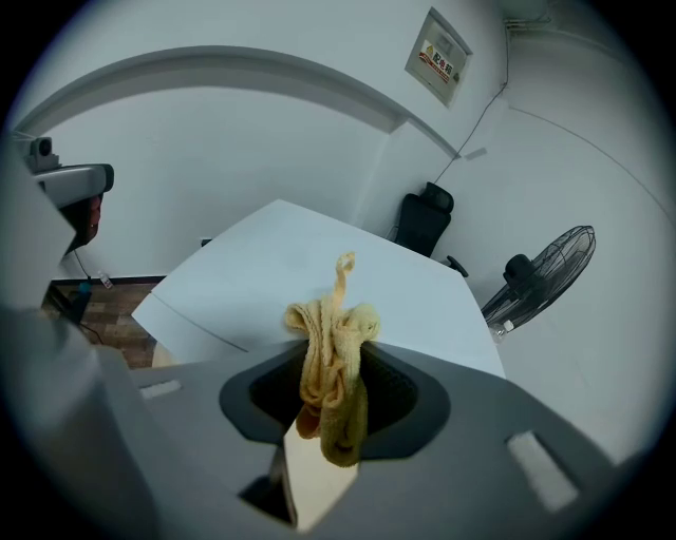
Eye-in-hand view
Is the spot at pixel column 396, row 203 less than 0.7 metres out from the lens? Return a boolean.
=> False
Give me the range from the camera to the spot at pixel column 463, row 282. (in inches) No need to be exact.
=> Estimated at 12 inches.
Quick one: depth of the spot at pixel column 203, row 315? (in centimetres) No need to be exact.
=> That's 10 centimetres.
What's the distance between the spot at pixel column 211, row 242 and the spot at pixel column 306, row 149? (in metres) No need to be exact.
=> They're about 0.88 metres apart.
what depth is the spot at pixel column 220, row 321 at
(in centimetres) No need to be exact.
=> About 10 centimetres from the camera.
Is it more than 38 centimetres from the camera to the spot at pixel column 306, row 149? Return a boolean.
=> True
